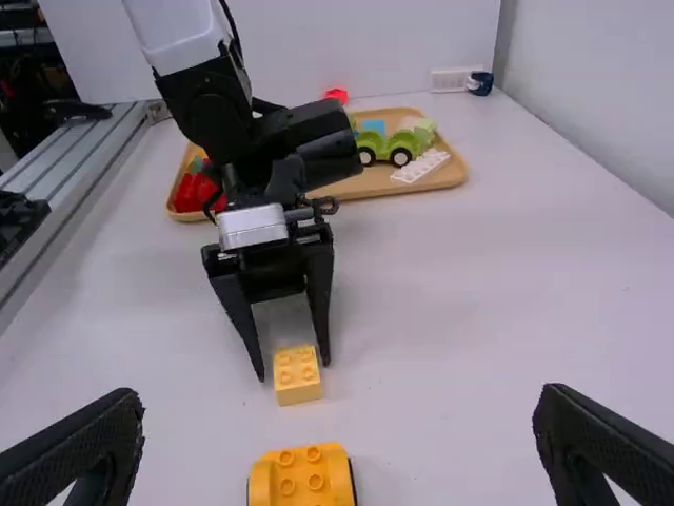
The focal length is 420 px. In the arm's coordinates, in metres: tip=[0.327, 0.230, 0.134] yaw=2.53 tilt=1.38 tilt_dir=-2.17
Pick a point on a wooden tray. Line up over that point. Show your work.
Wooden tray: at (373, 183)
Where the gripper would land: below the image
Error right in the image ~ 0.033 m
Error up in the image ~ 0.421 m
Image right, in the arm's axes = (cos(yaw), sin(yaw)) = (cos(2.53), sin(2.53)) = (-0.819, 0.574)
Image up, in the arm's axes = (-sin(yaw), cos(yaw)) = (-0.574, -0.819)
Move = error right * image right + error up * image up = 0.033 * (-0.819, 0.574) + 0.421 * (-0.574, -0.819) = (-0.269, -0.326) m
Goal = tip + move = (0.327, 0.230) + (-0.269, -0.326) = (0.058, -0.096) m
Length of the move = sqrt((-0.269)**2 + (-0.326)**2) = 0.423 m
Lined up before moving (within 0.02 m)? 0.423 >= 0.02, so no
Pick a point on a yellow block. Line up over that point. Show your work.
Yellow block: at (296, 364)
Where the gripper would land: below the image
Error right in the image ~ -0.040 m
Error up in the image ~ 0.136 m
Image right, in the arm's axes = (cos(yaw), sin(yaw)) = (cos(2.53), sin(2.53)) = (-0.819, 0.574)
Image up, in the arm's axes = (-sin(yaw), cos(yaw)) = (-0.574, -0.819)
Move = error right * image right + error up * image up = -0.040 * (-0.819, 0.574) + 0.136 * (-0.574, -0.819) = (-0.045, -0.134) m
Goal = tip + move = (0.327, 0.230) + (-0.045, -0.134) = (0.282, 0.096) m
Length of the move = sqrt((-0.045)**2 + (-0.134)**2) = 0.141 m
Lined up before moving (within 0.02 m)? 0.141 >= 0.02, so no
